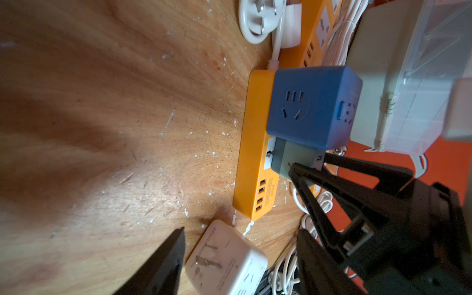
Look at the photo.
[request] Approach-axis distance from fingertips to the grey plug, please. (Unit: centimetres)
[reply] 8.3 cm.
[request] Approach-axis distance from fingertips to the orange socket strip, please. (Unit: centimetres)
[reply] 9.5 cm.
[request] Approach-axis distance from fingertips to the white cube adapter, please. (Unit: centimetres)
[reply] 3.0 cm.
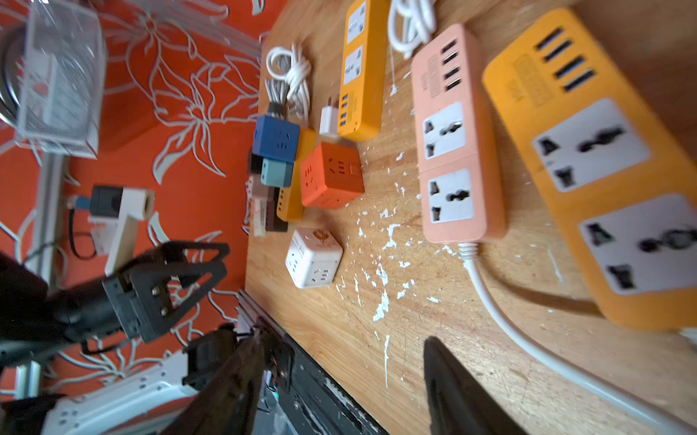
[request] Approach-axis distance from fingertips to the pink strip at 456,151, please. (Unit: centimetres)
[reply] 11.8 cm.
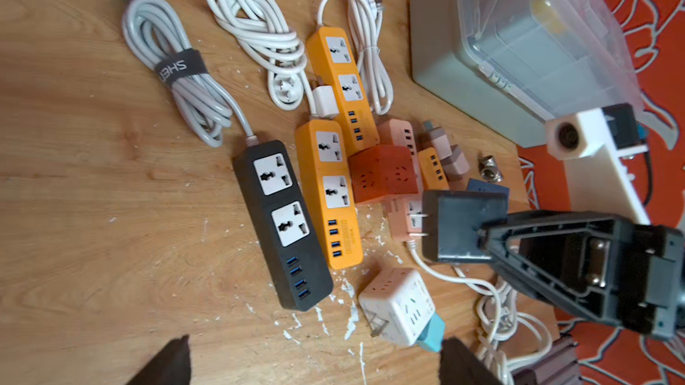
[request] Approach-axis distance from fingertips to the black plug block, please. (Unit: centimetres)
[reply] 11.6 cm.
